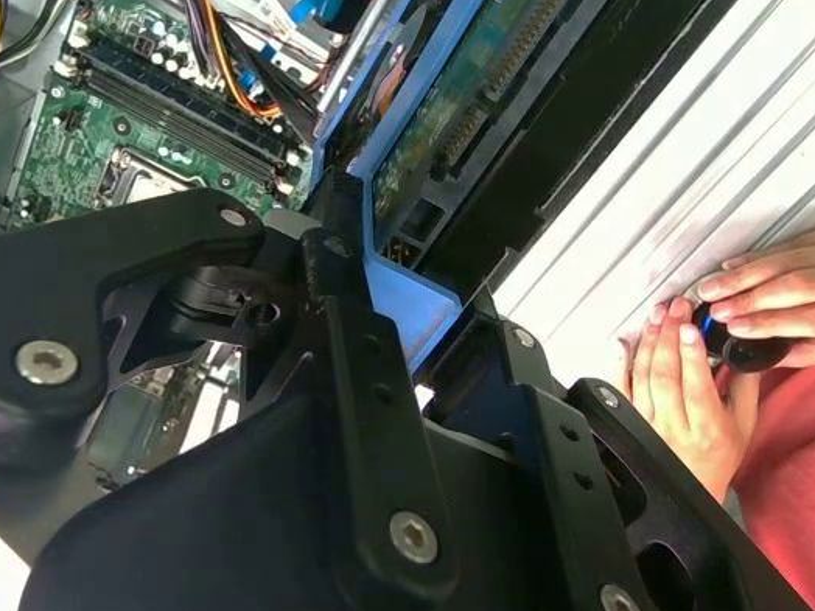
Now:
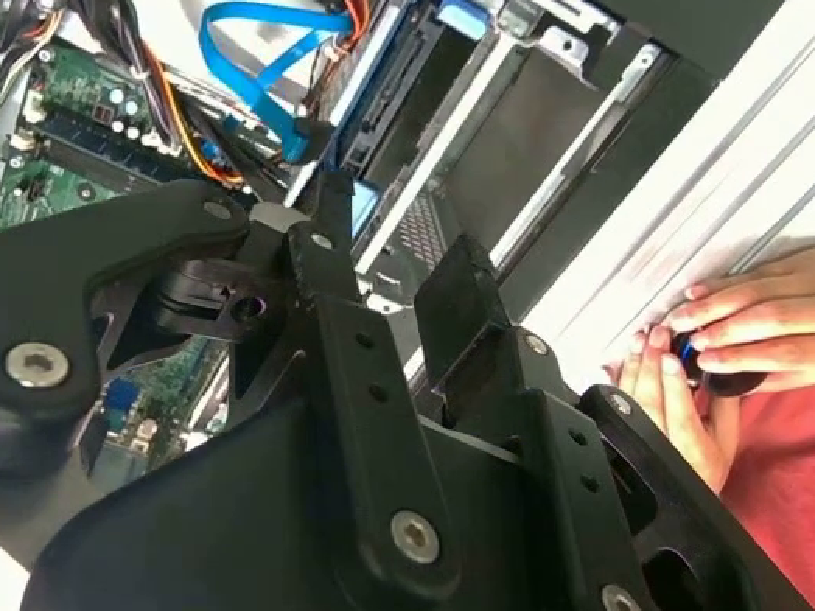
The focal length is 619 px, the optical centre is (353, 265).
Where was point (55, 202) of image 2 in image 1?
[91, 135]
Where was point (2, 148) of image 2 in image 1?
[44, 79]
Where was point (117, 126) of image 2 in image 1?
[157, 58]
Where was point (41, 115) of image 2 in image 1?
[85, 41]
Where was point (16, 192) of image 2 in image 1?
[55, 120]
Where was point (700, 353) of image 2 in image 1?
[726, 323]
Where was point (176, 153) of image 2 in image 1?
[212, 85]
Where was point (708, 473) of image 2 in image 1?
[723, 453]
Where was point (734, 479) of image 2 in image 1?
[749, 477]
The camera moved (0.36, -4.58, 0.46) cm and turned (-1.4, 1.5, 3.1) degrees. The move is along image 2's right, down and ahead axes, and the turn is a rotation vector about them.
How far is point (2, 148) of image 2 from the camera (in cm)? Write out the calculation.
In image 1: (44, 79)
Lens distortion: small
Without the rotation = (44, 79) rotated by (1.4, -1.5, -3.1) degrees = (11, 78)
Parallax in y = 78 - 148 = -70 px
Pixels from centre = 78 - 265 = -187 px
Depth = (focal length * move down - pixels from centre * move ahead) / parallax = (619 * (-4.58) - (-187) * 0.46) / (-70) = (-2835.02 - (-86.02)) / (-70) = -2749 / (-70) = 39.3 cm
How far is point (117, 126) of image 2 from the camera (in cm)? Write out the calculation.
In image 1: (157, 58)
Lens distortion: small
Without the rotation = (157, 58) rotated by (1.4, -1.5, -3.1) degrees = (126, 51)
Parallax in y = 51 - 126 = -75 px
Pixels from centre = 51 - 265 = -214 px
Depth = (focal length * move down - pixels from centre * move ahead) / parallax = (619 * (-4.58) - (-214) * 0.46) / (-75) = (-2835.02 - (-98.44)) / (-75) = -2736.58 / (-75) = 36.5 cm
